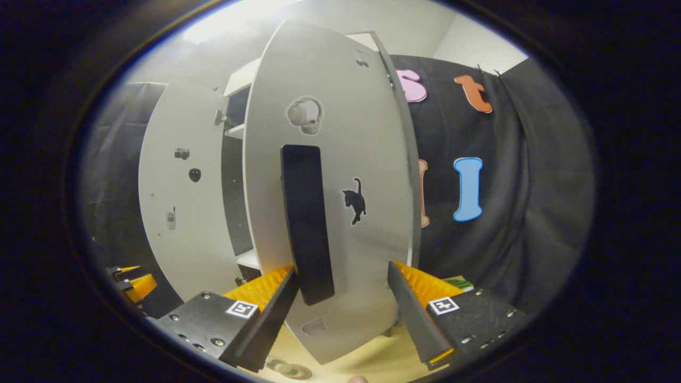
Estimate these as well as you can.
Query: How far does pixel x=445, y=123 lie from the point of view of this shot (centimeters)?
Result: It's roughly 52.3 centimeters from the lens.
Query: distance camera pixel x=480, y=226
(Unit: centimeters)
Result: Close to 51.8 centimeters.
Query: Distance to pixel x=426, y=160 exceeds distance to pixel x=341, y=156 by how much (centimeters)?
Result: 39.9 centimeters more distance.
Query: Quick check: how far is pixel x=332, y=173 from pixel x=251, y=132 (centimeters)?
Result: That's roughly 8.9 centimeters.
